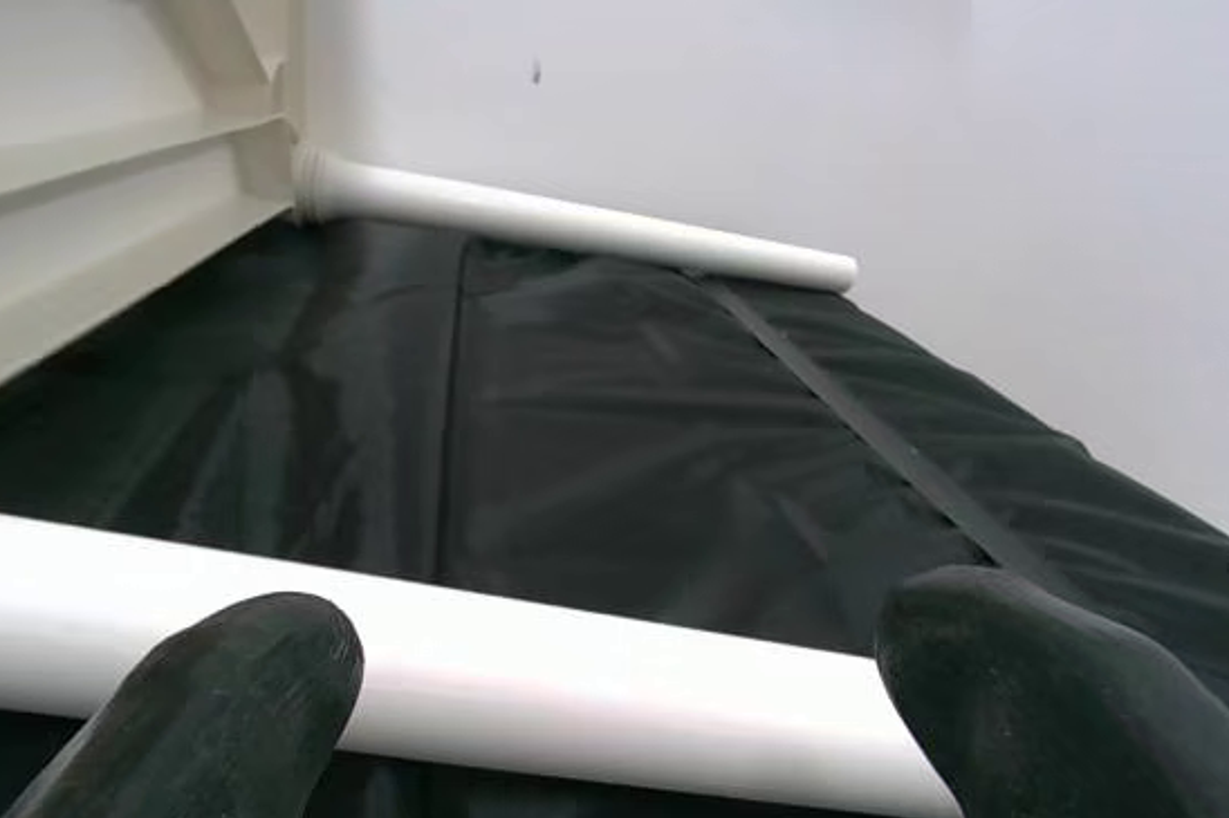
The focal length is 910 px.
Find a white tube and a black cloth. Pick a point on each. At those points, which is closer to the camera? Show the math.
White tube: at (333, 189), depth ≈ 57.1 cm
Black cloth: at (447, 409), depth ≈ 31.9 cm
Compare the depths: 31.9 < 57.1
Closer to the camera: black cloth
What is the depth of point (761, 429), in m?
0.345
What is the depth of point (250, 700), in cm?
7.5
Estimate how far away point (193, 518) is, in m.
0.218
